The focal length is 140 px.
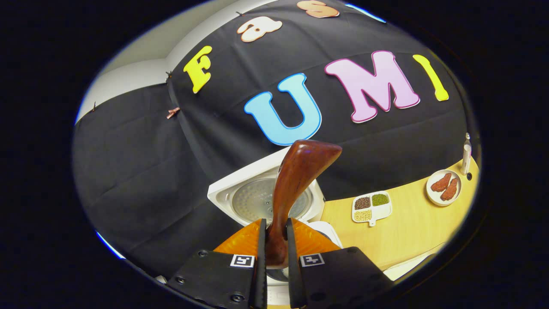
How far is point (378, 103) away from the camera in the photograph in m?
0.39

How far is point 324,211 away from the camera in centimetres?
56.0

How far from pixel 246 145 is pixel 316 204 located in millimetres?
483

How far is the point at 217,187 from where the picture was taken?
0.29 meters

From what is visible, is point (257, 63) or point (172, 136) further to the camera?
point (172, 136)

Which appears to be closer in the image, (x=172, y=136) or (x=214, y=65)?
(x=214, y=65)

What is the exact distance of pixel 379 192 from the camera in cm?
44.5

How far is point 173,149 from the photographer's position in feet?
2.44

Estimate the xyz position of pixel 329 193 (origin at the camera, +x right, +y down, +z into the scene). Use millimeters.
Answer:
(299, 223, 691)

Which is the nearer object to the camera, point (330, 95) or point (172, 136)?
point (330, 95)

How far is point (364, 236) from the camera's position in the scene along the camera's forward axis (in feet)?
1.05

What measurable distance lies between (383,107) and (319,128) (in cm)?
31.3

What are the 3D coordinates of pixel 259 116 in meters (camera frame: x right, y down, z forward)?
(-0.072, -0.220, 0.613)

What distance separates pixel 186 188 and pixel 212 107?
0.68 meters

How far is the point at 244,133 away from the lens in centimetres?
66.3

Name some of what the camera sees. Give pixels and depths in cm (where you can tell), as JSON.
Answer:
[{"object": "wooden spoon", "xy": [296, 188], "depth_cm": 10.0}, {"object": "round plate", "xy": [444, 187]}, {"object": "slim white bottle", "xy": [466, 153]}, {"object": "small divided dish", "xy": [371, 207], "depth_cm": 40.7}]

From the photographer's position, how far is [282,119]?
60.0 centimetres

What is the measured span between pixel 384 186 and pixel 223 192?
73.7 cm
